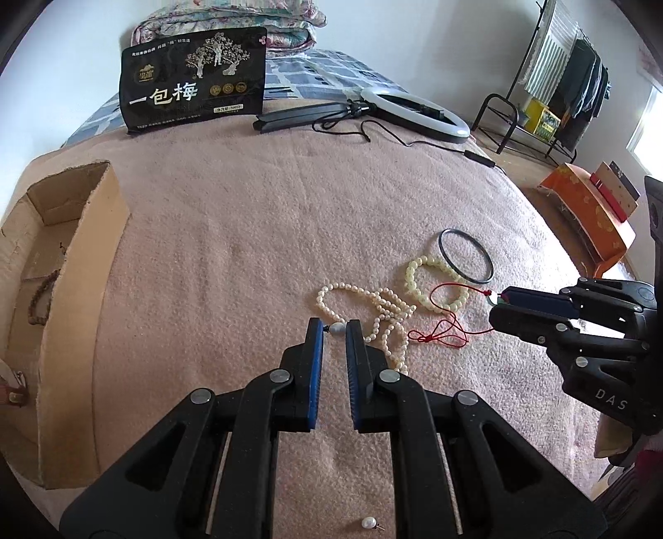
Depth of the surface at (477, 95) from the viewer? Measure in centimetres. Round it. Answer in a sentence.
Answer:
The camera sees the surface at (477, 95) at a depth of 151 centimetres.
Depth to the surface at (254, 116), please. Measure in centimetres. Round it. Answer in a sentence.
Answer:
The estimated depth of the surface at (254, 116) from the camera is 35 centimetres.
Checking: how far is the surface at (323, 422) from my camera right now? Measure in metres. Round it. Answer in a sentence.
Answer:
The depth of the surface at (323, 422) is 0.13 metres.
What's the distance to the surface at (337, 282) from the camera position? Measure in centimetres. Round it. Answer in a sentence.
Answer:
In this image, the depth of the surface at (337, 282) is roughly 19 centimetres.
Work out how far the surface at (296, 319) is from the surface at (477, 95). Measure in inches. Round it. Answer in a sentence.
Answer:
distance from the surface at (296, 319) to the surface at (477, 95) is roughly 90 inches
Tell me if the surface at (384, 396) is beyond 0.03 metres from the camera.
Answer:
yes
